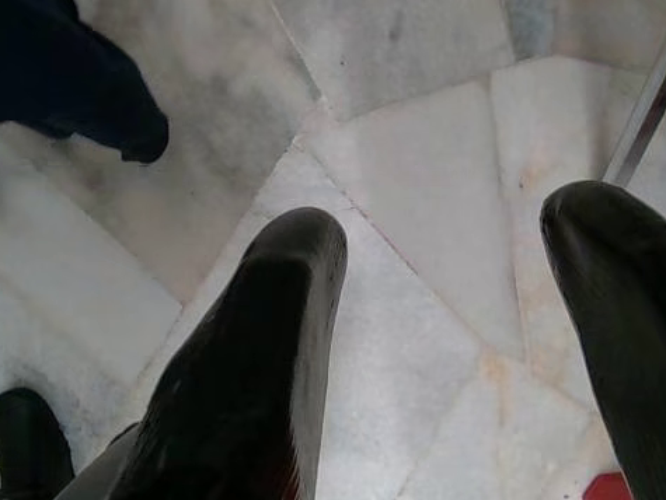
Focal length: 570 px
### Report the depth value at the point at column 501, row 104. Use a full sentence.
The camera is separated from the point at column 501, row 104 by 64.4 centimeters.

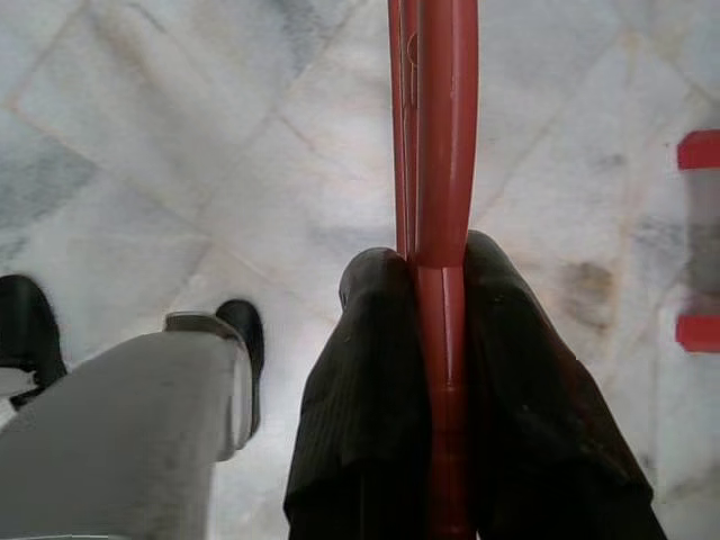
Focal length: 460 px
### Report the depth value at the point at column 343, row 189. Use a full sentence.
The camera is separated from the point at column 343, row 189 by 63.2 centimeters.

